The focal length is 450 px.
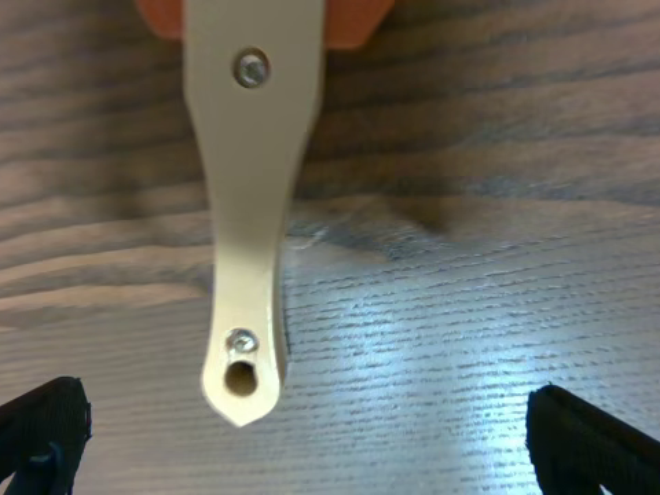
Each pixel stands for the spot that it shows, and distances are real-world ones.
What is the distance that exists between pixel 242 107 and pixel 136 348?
9.4cm

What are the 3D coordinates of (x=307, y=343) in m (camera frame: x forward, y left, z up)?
(0.148, 0.008, -0.032)

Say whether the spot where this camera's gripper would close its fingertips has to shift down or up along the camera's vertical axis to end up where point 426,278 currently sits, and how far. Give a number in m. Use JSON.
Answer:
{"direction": "up", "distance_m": 0.024}

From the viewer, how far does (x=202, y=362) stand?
0.503 ft

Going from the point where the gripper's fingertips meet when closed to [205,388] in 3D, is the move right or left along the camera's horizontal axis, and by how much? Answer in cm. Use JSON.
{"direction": "left", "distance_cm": 3.4}

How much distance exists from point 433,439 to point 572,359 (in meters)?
0.05

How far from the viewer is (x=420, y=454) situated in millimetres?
155

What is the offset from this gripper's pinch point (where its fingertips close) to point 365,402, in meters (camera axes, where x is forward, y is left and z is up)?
(0.057, -0.017, -0.019)

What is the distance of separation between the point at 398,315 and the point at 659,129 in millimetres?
87

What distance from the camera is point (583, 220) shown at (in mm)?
129

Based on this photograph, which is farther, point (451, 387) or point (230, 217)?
point (451, 387)

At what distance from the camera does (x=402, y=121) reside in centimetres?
12.6

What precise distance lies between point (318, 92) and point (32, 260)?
11.5 cm

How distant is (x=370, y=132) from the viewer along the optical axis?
5.02 inches

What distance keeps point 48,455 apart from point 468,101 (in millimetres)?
127

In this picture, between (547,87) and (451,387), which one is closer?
(547,87)

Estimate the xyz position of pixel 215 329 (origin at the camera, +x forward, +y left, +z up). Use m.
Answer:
(0.133, 0.035, -0.025)

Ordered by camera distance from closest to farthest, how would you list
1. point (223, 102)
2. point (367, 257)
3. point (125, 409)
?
1. point (223, 102)
2. point (367, 257)
3. point (125, 409)

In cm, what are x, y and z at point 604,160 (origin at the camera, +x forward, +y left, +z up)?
(12.5, -7.5, 2.4)

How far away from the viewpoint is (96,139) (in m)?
0.14

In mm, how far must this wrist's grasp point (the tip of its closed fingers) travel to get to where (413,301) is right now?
58

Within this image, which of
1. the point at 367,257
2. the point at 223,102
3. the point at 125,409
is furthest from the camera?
the point at 125,409

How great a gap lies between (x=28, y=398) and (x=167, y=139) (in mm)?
81

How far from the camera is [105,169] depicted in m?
0.14

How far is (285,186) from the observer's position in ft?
0.39

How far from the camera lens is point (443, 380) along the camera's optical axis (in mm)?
147

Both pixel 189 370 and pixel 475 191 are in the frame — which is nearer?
pixel 475 191
